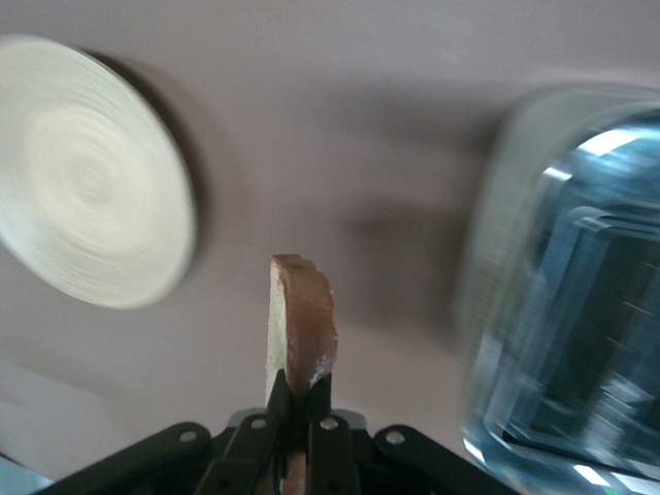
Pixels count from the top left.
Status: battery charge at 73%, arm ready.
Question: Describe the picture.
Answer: A black gripper holds a piece of bread above a pale surface, with a round white plate on the left and a shiny metallic appliance on the right, both blurred.

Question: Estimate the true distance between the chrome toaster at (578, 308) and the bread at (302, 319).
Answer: 6.0 inches

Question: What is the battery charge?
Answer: The battery charge is 73%.

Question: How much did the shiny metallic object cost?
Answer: I can't tell its price from the photo.

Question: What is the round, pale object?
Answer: It looks like a plate.

